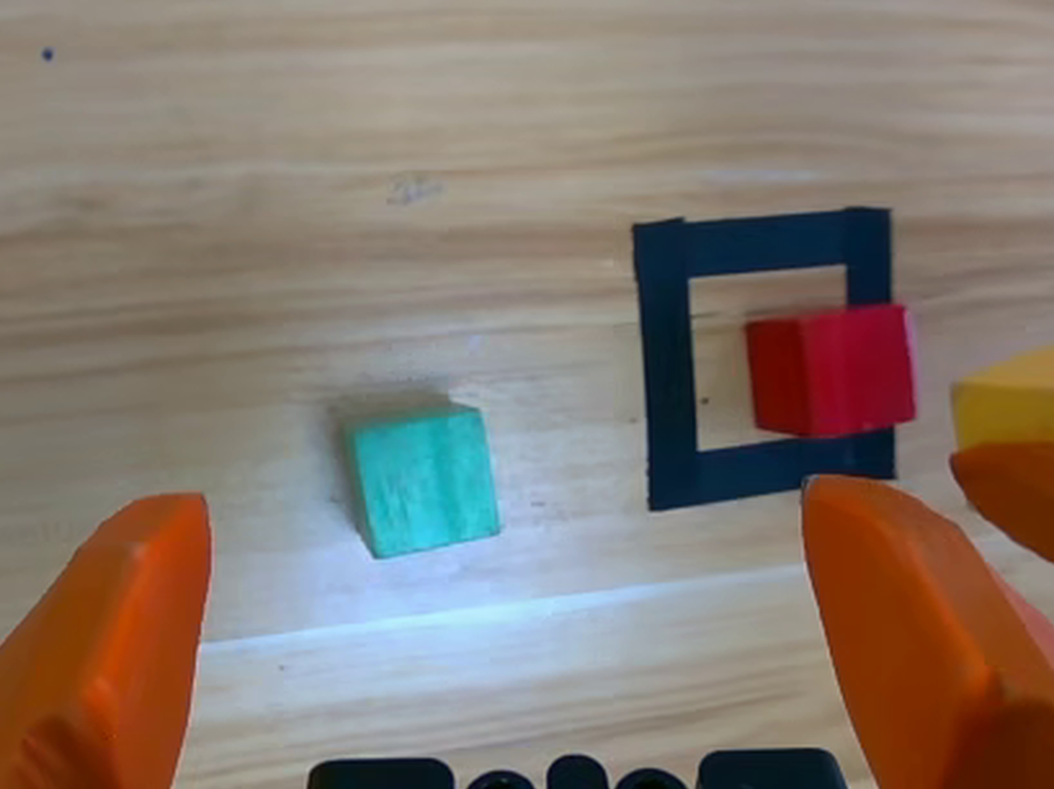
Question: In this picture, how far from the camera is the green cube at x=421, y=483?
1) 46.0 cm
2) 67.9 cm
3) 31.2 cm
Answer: 3

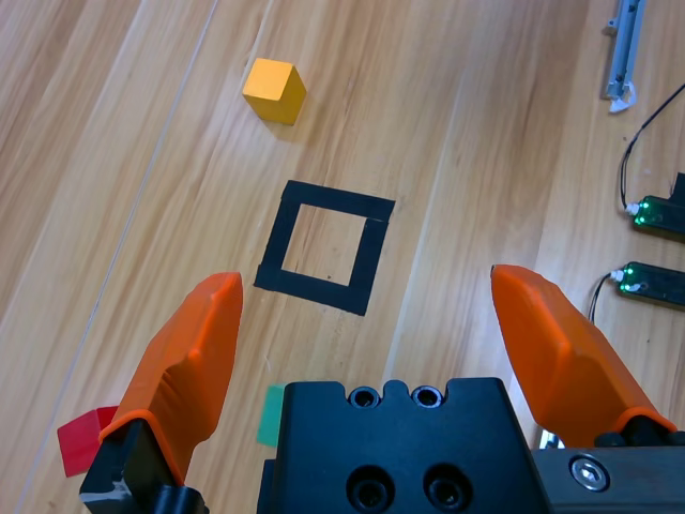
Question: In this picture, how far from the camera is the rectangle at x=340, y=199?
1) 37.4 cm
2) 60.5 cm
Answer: 1

